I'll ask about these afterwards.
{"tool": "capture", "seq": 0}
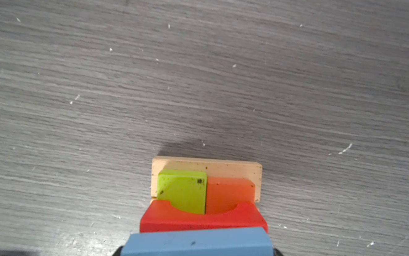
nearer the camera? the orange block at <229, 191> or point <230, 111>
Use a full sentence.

Comparing how far the orange block at <229, 191> and point <230, 111> are from the camera, the nearer is the orange block at <229, 191>.

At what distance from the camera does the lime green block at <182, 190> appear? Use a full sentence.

Relative to the camera, the lime green block at <182, 190> sits at a depth of 0.124 metres.

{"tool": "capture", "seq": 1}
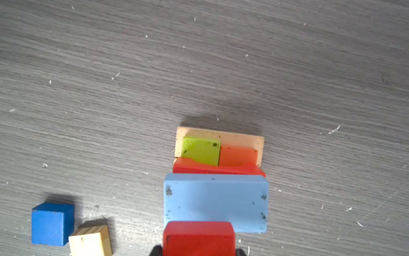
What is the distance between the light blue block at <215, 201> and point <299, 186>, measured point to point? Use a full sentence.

Measured in 3D, the distance from the light blue block at <215, 201> to point <299, 186> is 0.110 metres.

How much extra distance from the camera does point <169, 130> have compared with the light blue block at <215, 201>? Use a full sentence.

Along the optical axis, point <169, 130> is offset behind the light blue block at <215, 201> by 0.072 metres.

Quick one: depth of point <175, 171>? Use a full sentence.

Point <175, 171> sits 0.136 metres from the camera.

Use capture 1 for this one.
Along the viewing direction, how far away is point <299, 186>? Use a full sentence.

The camera depth at point <299, 186> is 0.190 metres.

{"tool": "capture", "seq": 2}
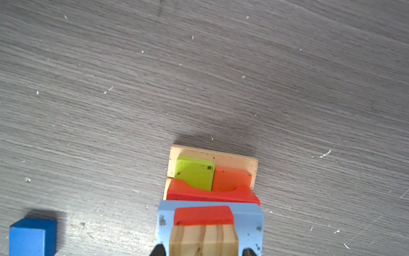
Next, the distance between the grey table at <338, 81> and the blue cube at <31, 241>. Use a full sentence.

The estimated distance from the blue cube at <31, 241> to the grey table at <338, 81> is 0.293 metres.

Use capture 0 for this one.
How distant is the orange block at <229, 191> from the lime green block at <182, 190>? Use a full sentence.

Taking depth into account, the lime green block at <182, 190> and the orange block at <229, 191> are 0.028 metres apart.

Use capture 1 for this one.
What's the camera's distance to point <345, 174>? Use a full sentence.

Relative to the camera, point <345, 174> sits at a depth of 0.189 metres.

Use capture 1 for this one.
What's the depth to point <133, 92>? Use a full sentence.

Point <133, 92> lies at roughly 0.189 metres from the camera.

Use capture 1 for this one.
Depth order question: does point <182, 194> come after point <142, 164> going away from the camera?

No.

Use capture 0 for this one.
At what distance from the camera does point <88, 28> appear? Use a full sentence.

Looking through the camera, point <88, 28> is about 0.151 metres away.

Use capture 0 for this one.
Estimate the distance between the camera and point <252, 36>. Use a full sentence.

The depth of point <252, 36> is 0.151 metres.

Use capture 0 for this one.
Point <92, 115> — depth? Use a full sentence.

Point <92, 115> is at a depth of 0.151 metres.

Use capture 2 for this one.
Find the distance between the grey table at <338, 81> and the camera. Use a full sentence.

The depth of the grey table at <338, 81> is 0.187 metres.

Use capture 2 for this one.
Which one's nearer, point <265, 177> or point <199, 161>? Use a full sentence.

Of point <265, 177> and point <199, 161>, the shallower in depth is point <199, 161>.

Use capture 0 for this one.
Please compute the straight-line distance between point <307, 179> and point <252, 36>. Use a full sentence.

The estimated distance from point <252, 36> to point <307, 179> is 0.106 metres.

